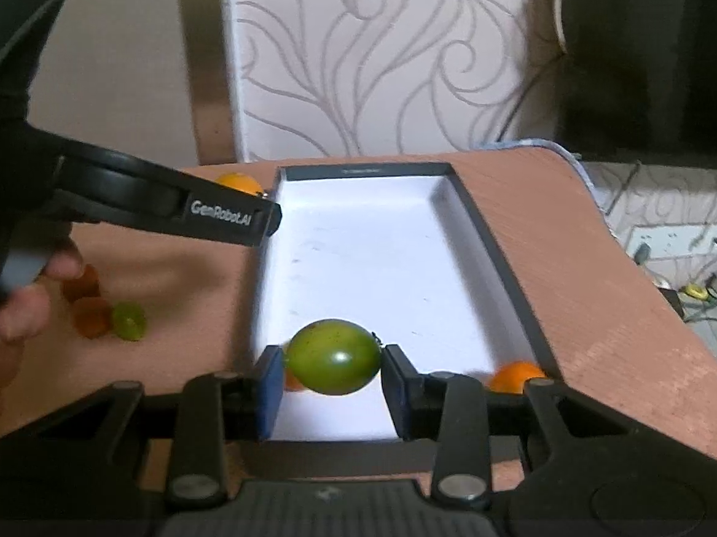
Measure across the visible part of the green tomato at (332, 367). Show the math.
Actual size ≈ 2.5 cm
Endpoints: (332, 319), (332, 395)
Size in the image = 395 − 319 = 76 px
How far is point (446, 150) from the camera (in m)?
0.68
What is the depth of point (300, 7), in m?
0.55
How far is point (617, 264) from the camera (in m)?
0.37
